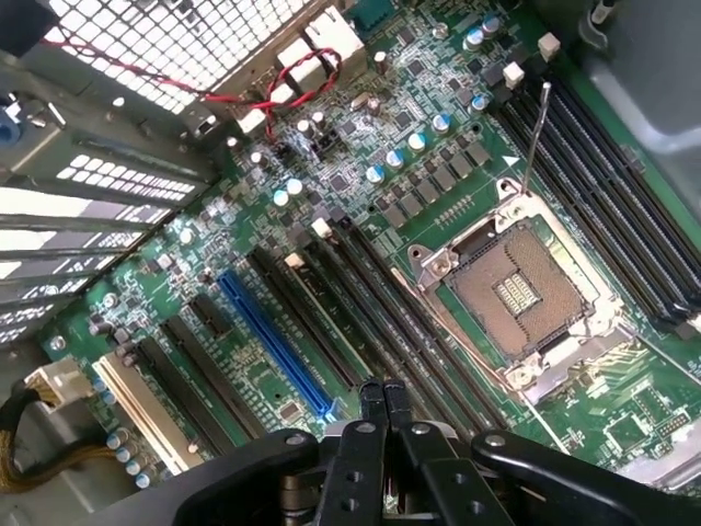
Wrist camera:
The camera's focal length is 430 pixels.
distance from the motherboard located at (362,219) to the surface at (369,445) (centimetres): 14.3
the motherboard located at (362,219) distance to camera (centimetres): 22.5
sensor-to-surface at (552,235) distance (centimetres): 21.6
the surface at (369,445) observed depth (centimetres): 9.9
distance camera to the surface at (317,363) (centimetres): 23.2
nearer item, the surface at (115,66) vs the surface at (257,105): surface at (115,66)
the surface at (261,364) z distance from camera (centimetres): 23.5
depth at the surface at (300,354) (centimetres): 23.3
